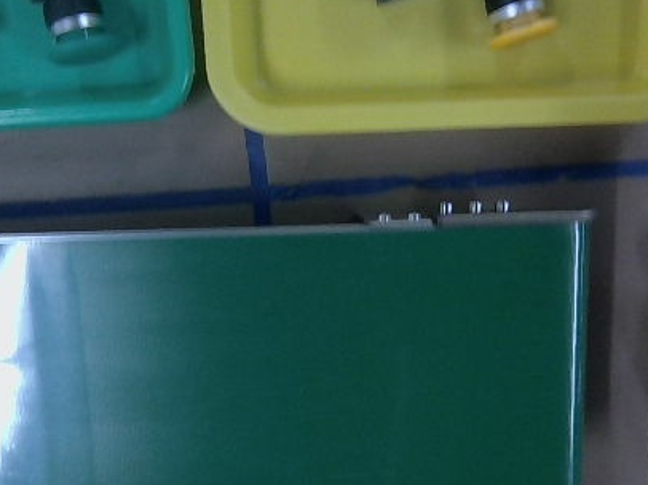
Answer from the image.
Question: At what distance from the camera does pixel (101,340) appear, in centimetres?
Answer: Somewhere near 37.1 cm.

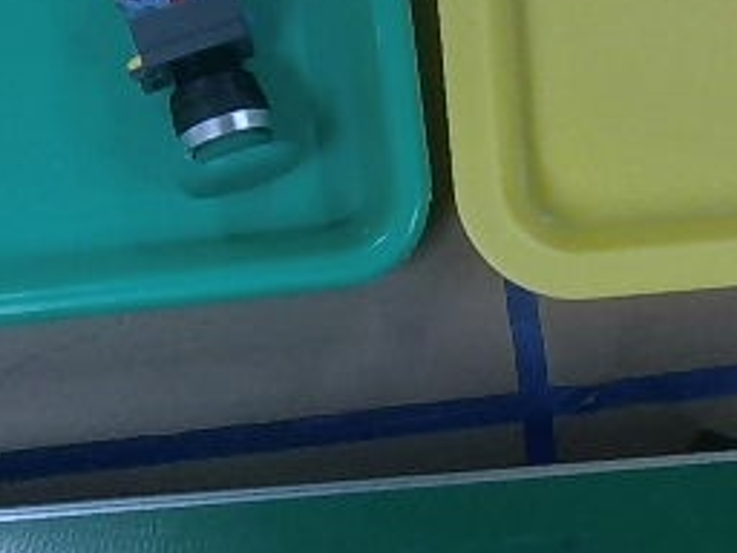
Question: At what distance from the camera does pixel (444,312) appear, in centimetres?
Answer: Somewhere near 43.4 cm.

